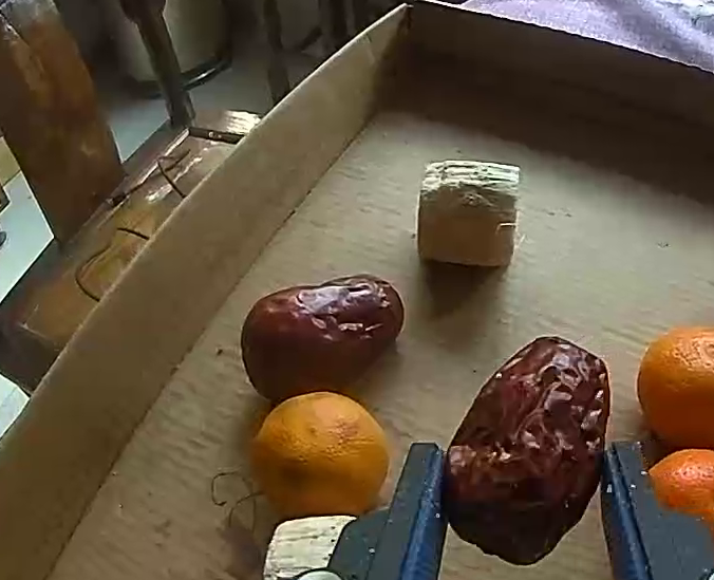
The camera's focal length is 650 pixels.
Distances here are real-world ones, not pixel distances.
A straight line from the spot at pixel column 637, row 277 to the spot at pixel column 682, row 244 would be 1.1 inches long.
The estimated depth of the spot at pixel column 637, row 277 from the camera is 8.1 inches.
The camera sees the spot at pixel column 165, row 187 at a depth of 27.8 inches.
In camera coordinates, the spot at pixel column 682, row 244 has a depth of 8.4 inches.
